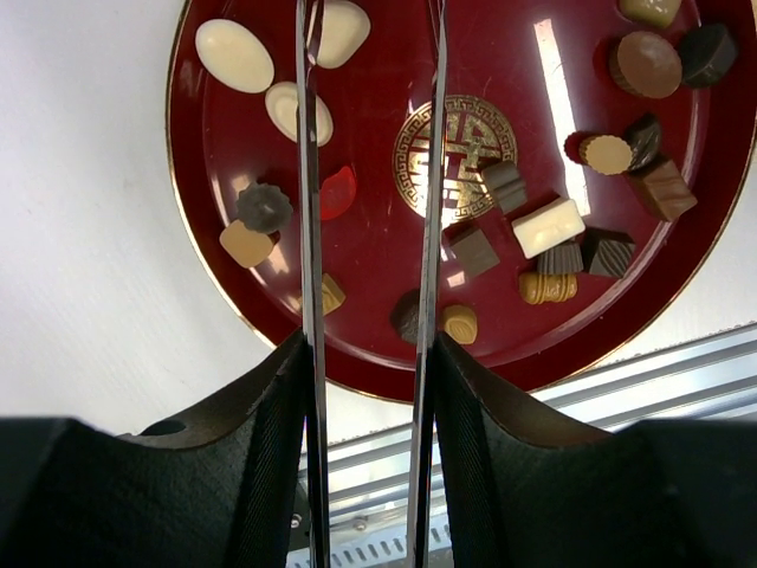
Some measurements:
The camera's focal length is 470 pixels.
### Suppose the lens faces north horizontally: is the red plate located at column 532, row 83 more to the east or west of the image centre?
east

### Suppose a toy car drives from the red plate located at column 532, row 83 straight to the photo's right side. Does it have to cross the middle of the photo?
no

